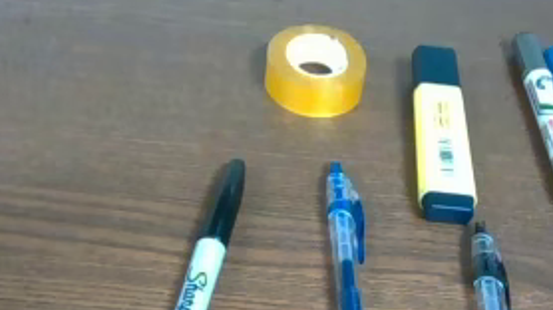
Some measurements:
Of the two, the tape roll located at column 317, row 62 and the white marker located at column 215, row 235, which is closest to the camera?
white marker
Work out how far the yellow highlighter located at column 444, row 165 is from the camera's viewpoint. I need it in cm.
29.9
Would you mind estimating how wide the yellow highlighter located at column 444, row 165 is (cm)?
2.5
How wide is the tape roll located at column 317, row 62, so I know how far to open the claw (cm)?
5.1
